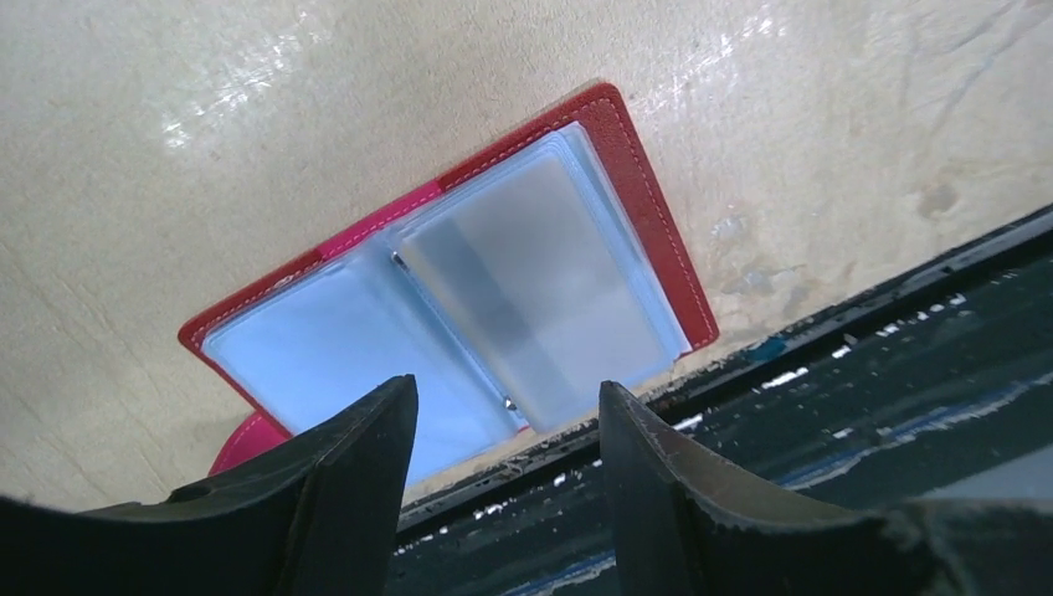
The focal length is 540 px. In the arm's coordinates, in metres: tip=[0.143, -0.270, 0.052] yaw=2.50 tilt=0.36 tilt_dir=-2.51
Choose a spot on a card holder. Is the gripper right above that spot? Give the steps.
Card holder: at (494, 288)
Spot straight below the gripper: (498, 324)
Error right in the image ~ -0.001 m
Error up in the image ~ 0.014 m
Image right, in the arm's axes = (cos(yaw), sin(yaw)) = (cos(2.50), sin(2.50)) = (-0.801, 0.598)
Image up, in the arm's axes = (-sin(yaw), cos(yaw)) = (-0.598, -0.801)
Move = error right * image right + error up * image up = -0.001 * (-0.801, 0.598) + 0.014 * (-0.598, -0.801) = (-0.008, -0.012) m
New position = tip + move = (0.143, -0.270) + (-0.008, -0.012) = (0.135, -0.282) m
Distance to move = sqrt((-0.008)**2 + (-0.012)**2) = 0.014 m
Lined up (within 0.02 m)? 0.014 < 0.02, so yes
